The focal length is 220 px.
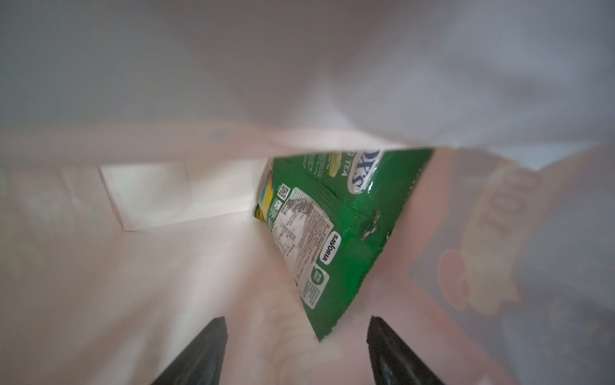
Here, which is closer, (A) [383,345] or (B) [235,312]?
(A) [383,345]

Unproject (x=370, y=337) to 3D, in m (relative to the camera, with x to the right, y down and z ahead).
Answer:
(0.032, 0.053, 0.093)

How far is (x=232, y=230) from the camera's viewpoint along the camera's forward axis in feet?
0.81

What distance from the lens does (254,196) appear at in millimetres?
271

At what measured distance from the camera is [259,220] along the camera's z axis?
0.26 m

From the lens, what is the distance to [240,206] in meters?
0.26

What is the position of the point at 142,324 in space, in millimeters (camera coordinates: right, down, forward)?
(-138, 100, 192)

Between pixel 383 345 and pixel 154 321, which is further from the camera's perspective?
pixel 154 321

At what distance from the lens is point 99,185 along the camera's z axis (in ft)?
0.77

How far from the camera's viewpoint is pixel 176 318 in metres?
0.20

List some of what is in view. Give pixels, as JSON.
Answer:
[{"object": "paper bag", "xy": [159, 273]}]

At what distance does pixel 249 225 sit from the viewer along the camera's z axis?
0.25 metres

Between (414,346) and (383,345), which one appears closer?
(383,345)

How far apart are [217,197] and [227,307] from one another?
11.5 cm

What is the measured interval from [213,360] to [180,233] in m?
0.19

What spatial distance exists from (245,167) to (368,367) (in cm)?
23.9

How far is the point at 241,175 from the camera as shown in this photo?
271 mm

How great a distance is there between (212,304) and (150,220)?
0.11m
